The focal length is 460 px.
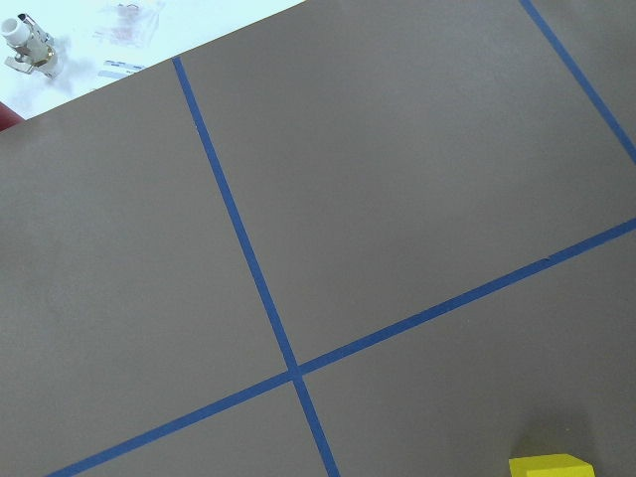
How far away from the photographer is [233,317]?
0.470 meters

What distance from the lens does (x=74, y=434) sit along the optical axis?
0.455 m

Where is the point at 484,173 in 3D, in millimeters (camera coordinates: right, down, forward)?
(174, -70, 481)

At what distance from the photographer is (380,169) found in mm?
496

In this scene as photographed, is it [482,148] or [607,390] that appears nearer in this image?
[607,390]

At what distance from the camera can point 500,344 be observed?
43.5 cm

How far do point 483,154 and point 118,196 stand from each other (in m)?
0.404

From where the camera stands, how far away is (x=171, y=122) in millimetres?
541

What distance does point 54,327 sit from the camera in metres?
0.488

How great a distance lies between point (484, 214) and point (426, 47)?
0.686ft

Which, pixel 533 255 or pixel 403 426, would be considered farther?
pixel 533 255

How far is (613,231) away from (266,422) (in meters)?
0.385

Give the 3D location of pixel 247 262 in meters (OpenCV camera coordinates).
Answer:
(-0.073, 0.024, 0.484)

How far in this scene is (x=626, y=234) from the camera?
449mm

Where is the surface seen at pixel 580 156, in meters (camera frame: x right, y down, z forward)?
(0.271, -0.087, 0.475)

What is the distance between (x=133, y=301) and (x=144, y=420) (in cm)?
12.0

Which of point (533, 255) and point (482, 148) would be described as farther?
point (482, 148)

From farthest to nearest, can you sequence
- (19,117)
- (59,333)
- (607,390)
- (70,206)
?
(19,117), (70,206), (59,333), (607,390)

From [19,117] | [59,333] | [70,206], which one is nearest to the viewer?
[59,333]

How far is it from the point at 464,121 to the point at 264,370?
1.099ft

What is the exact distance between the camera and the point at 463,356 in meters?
0.436

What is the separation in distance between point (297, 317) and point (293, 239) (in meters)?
0.081

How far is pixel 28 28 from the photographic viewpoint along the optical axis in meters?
0.669
